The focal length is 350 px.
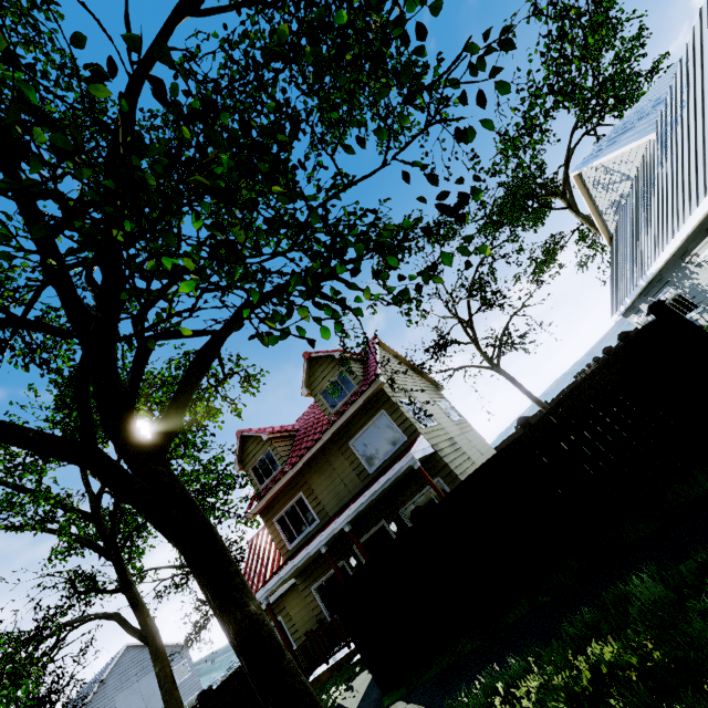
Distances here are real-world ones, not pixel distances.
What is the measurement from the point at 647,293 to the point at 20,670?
28597mm

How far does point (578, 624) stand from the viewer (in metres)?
4.40

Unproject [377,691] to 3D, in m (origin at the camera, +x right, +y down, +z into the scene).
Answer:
(0.50, 7.17, 7.51)

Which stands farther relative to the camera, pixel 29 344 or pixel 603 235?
pixel 603 235

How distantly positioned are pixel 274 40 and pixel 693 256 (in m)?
13.4

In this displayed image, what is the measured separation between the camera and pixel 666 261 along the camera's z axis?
40.5 feet

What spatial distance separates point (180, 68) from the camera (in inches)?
267

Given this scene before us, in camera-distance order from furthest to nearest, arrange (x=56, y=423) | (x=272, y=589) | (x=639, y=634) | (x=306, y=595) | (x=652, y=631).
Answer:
(x=56, y=423), (x=306, y=595), (x=272, y=589), (x=639, y=634), (x=652, y=631)

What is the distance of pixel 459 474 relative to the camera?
11.9 m

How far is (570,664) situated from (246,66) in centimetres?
1047

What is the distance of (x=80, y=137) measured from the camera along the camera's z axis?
9.00 feet

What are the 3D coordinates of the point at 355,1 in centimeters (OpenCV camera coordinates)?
(3, -624, 627)

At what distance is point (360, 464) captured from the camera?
43.9 feet

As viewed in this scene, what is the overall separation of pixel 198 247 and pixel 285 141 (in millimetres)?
1239

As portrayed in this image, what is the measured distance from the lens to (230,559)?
5230 mm

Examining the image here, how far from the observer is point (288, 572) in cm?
1207

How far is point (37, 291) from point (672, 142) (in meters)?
17.8

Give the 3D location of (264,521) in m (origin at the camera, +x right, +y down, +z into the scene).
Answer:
(-3.83, 7.21, 15.22)

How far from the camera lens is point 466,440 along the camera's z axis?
1591cm

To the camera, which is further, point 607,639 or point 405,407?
point 405,407

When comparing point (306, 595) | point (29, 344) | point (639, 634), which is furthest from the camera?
point (306, 595)

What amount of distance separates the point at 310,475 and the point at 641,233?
53.6 feet

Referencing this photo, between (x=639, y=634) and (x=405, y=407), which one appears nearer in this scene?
(x=639, y=634)
